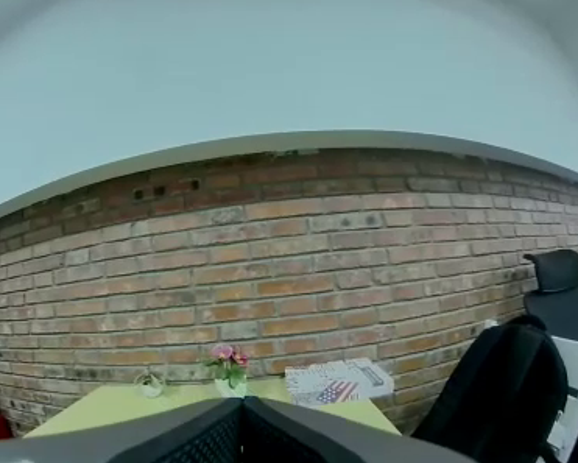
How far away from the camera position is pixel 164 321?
60.5cm

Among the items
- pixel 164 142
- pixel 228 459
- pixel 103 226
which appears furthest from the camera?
pixel 103 226

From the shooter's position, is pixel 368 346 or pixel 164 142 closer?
pixel 164 142

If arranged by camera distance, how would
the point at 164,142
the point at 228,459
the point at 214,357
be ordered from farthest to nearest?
the point at 164,142 > the point at 214,357 > the point at 228,459

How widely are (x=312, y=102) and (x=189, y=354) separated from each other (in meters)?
0.814

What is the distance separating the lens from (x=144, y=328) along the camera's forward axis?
59.1cm

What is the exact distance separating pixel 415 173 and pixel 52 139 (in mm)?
1220

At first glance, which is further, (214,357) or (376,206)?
(376,206)

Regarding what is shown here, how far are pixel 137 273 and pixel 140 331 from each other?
0.184 metres

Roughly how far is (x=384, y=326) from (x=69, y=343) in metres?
1.074

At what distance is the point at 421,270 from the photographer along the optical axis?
74.4 cm

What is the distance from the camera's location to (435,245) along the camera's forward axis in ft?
2.526

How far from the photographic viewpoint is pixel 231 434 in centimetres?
7.4

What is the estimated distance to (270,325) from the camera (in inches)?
25.39

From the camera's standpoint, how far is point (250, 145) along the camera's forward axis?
65.9cm

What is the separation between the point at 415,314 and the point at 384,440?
778mm

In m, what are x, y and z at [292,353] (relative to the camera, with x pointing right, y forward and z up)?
(0.018, 0.634, -0.353)

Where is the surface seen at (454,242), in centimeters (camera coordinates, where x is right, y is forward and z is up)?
(58.6, 78.4, -1.6)

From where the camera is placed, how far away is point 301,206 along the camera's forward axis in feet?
2.409

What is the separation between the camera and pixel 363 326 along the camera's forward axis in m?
0.679

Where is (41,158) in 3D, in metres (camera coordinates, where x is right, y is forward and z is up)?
(-0.776, 0.527, 0.295)

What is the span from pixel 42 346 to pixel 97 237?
49.1 cm

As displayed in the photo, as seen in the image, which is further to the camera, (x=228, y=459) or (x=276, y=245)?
(x=276, y=245)
